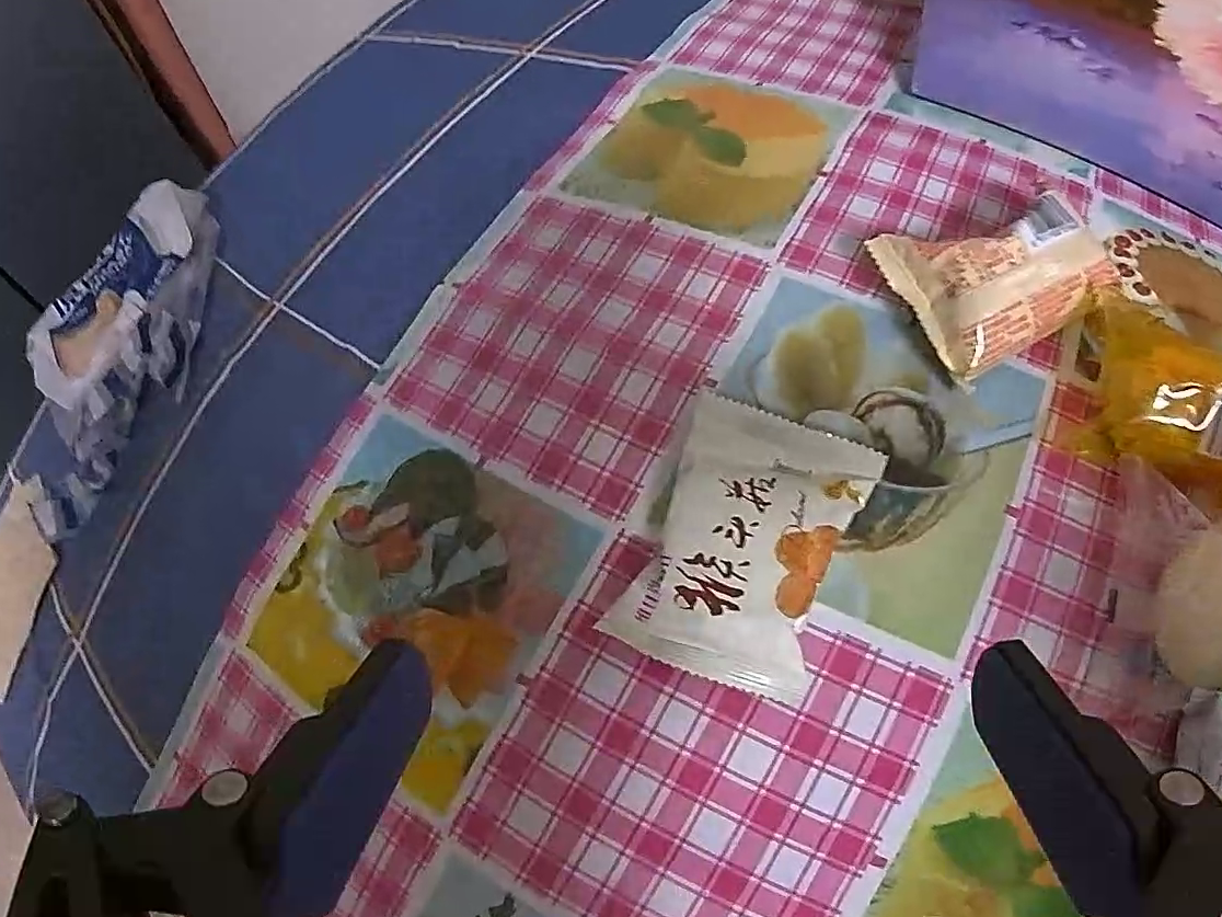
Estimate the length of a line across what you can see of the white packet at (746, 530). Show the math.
True size ≈ 8.7 cm
Edge pixels: (696, 673), (785, 420)
Size in pixels = √((785 - 696)² + (673 - 420)²) = 268 px
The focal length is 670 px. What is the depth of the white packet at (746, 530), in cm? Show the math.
Distance from the camera = focal length · true size / size in pixels = 670 · 8.7 / 268 = 21.7 cm
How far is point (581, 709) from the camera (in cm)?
20.2
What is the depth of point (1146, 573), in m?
0.197
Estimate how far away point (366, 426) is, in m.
0.258
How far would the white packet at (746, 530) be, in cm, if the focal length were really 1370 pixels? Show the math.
Distance from the camera = focal length · true size / size in pixels = 1370 · 8.7 / 268 = 44.5 cm
